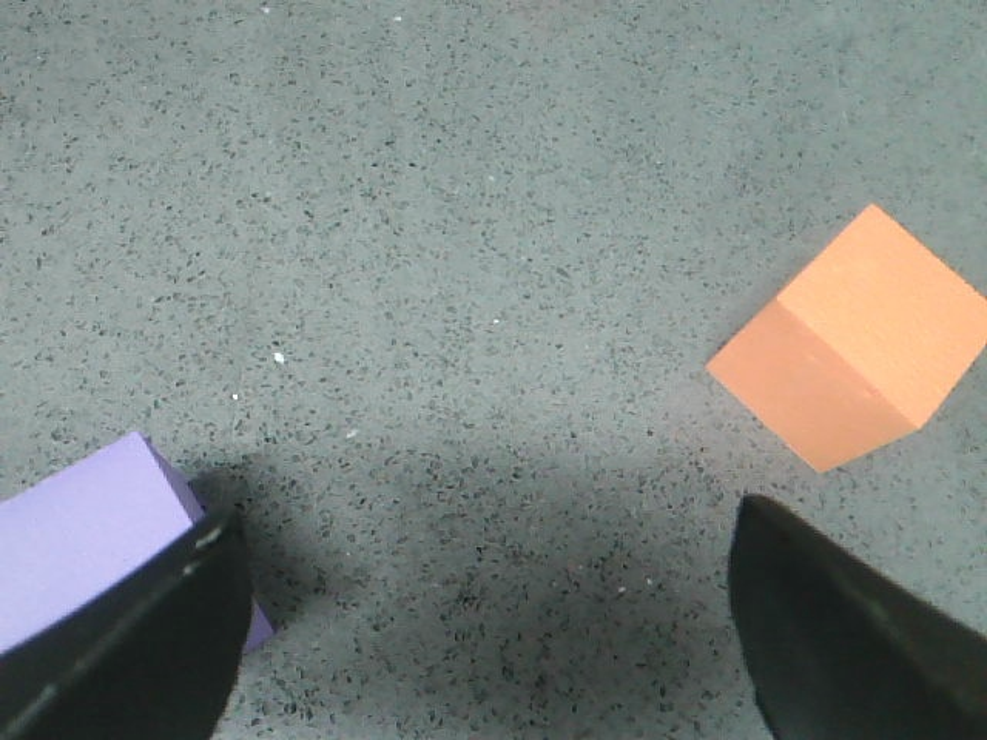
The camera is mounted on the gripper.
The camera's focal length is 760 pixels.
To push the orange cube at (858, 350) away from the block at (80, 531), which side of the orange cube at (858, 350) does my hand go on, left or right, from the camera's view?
Left.
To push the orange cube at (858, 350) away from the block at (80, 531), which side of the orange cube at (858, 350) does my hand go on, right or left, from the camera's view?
Left.
